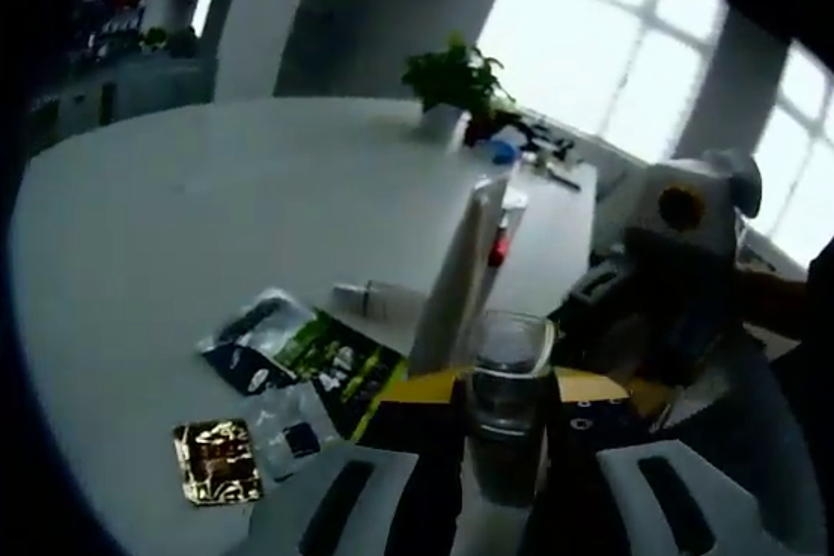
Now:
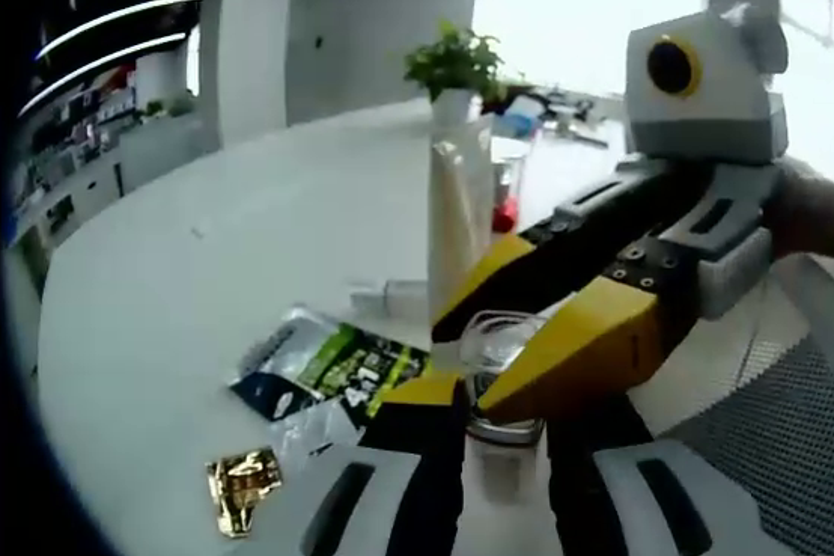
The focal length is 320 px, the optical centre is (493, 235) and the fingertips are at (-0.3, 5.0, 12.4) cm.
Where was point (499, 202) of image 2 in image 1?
[496, 241]
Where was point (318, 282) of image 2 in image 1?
[299, 267]
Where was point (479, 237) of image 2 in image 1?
[480, 271]
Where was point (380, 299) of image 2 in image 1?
[361, 296]
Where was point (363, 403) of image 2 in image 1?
[336, 389]
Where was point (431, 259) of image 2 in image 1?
[438, 284]
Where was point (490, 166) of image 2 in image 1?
[499, 212]
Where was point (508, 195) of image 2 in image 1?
[504, 236]
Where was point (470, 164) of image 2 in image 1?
[490, 212]
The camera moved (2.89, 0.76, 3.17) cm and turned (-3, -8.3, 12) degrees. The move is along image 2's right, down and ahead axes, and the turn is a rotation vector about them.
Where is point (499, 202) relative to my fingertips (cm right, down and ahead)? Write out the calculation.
Match in image 1: (496, 241)
Lens distortion: small
Without the rotation = (496, 241) rotated by (3, 8.3, -12) degrees = (542, 219)
Shift in x = 542 - 499 = 43 px
Pixels from centre = 542 - 493 = 49 px
Depth = (focal length * move right - pixels from centre * move ahead) / shift = (320 * 2.89 - 49 * 3.17) / 43 = (924.8 - 155.33) / 43 = 769.47 / 43 = 17.9 cm
Right of the camera = (x - centre x) * depth / focal length = (499 - 493) * 17.9 / 320 = 0.3 cm
Down from the camera = (y - centre y) * depth / focal length = (202 - 235) * 17.9 / 320 = -1.8 cm
Offset = (right, down, depth) - fingertips = (0.3, -1.8, 17.9) - (-0.3, 5.0, 12.4) = (0.6, -6.8, 5.5) cm
If I closed now, would that point be between the fingertips? no
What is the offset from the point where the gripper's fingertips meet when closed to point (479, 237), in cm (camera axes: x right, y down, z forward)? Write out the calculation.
Match in image 1: (480, 271)
Lens distortion: small
Without the rotation = (480, 271) rotated by (3, 8.3, -12) degrees = (532, 251)
Shift in x = 532 - 479 = 53 px
Pixels from centre = 532 - 493 = 39 px
Depth = (focal length * move right - pixels from centre * move ahead) / shift = (320 * 2.89 - 39 * 3.17) / 53 = (924.8 - 123.63) / 53 = 801.17 / 53 = 15.1 cm
Right of the camera = (x - centre x) * depth / focal length = (479 - 493) * 15.1 / 320 = -0.7 cm
Down from the camera = (y - centre y) * depth / focal length = (237 - 235) * 15.1 / 320 = 0.1 cm
Offset = (right, down, depth) - fingertips = (-0.7, 0.1, 15.1) - (-0.3, 5.0, 12.4) = (-0.4, -4.9, 2.7) cm
If I closed now, would that point be between the fingertips? no
